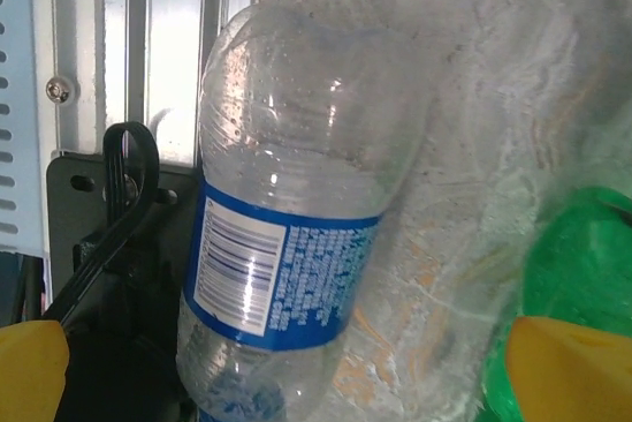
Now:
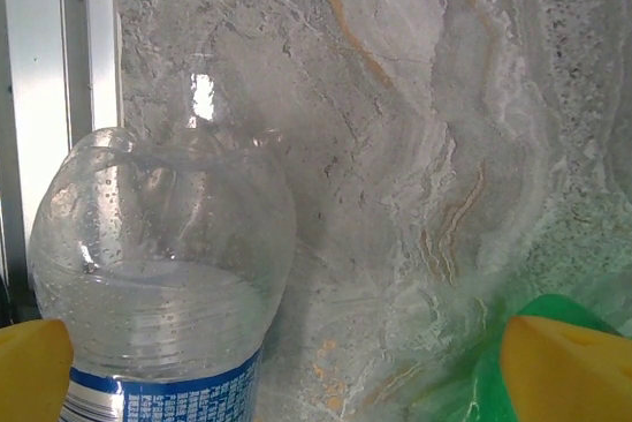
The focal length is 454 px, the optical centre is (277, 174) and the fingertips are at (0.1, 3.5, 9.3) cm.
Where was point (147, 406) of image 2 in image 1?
[305, 238]
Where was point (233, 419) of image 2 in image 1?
[360, 267]
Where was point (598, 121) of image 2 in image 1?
out of view
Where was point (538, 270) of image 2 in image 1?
out of view
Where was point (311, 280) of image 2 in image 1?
[420, 162]
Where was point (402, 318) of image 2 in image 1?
[501, 203]
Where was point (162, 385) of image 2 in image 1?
[319, 220]
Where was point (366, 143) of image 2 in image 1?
[491, 32]
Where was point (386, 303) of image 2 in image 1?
[488, 188]
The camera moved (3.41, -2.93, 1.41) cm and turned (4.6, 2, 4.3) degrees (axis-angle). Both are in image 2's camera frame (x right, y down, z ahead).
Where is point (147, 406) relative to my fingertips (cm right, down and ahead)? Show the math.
In image 1: (305, 238)
Lens distortion: small
Without the rotation = (305, 238) rotated by (-4.6, -2, -4.3) degrees = (296, 274)
Shift in x = 296 - 147 = 149 px
Pixels from centre = 296 - 277 = 19 px
Depth = (focal length * move right - pixels from centre * move ahead) / shift = (454 * 3.41 - 19 * 1.41) / 149 = (1548.14 - 26.79) / 149 = 1521.35 / 149 = 10.2 cm
Right of the camera = (x - centre x) * depth / focal length = (147 - 277) * 10.2 / 454 = -2.9 cm
Down from the camera = (y - centre y) * depth / focal length = (406 - 174) * 10.2 / 454 = 5.2 cm
From the fingertips = (right, down, depth) - fingertips = (-2.9, 5.2, 10.2) - (0.1, 3.5, 9.3) = (-3.0, 1.7, 0.9) cm
Would closing now pinch that exact spot? no
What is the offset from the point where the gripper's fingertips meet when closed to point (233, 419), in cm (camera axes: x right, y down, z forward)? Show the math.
In image 1: (360, 267)
Lens distortion: small
Without the rotation = (360, 267) rotated by (-4.6, -2, -4.3) degrees = (353, 299)
Shift in x = 353 - 233 = 120 px
Pixels from centre = 353 - 277 = 76 px
Depth = (focal length * move right - pixels from centre * move ahead) / shift = (454 * 3.41 - 76 * 1.41) / 120 = (1548.14 - 107.16) / 120 = 1440.98 / 120 = 12.0 cm
Right of the camera = (x - centre x) * depth / focal length = (233 - 277) * 12.0 / 454 = -1.2 cm
Down from the camera = (y - centre y) * depth / focal length = (419 - 174) * 12.0 / 454 = 6.5 cm
From the fingertips = (right, down, depth) - fingertips = (-1.2, 6.5, 12.0) - (0.1, 3.5, 9.3) = (-1.3, 3.0, 2.7) cm
Would closing now pinch that exact spot? no
